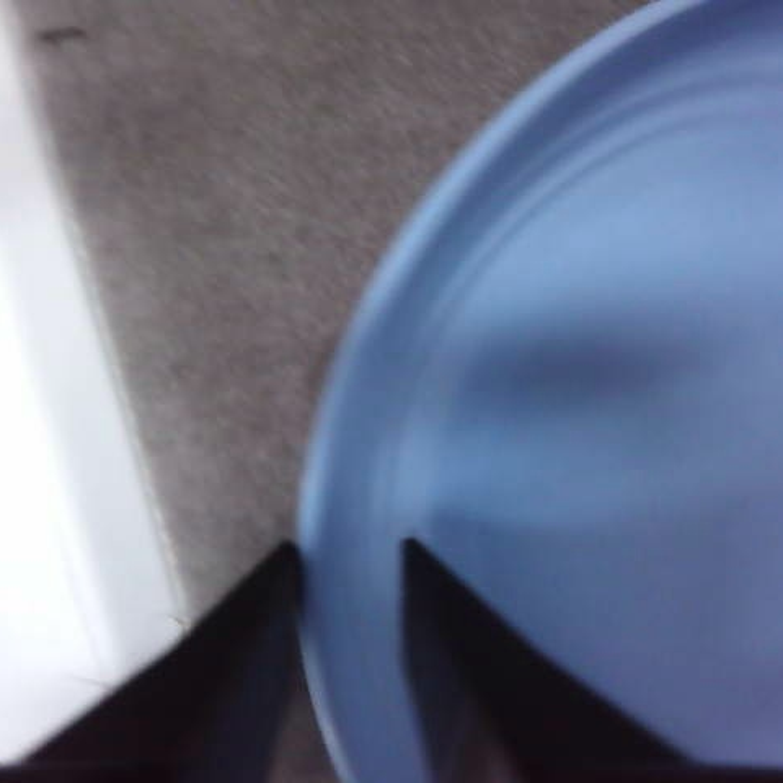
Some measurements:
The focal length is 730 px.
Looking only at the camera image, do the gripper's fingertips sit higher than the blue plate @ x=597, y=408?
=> no
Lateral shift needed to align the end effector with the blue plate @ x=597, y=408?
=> 1.8 in right
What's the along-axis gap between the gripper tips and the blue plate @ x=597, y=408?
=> 0.8 in
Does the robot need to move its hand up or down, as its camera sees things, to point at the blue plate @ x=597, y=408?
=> up
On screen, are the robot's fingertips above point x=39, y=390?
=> no
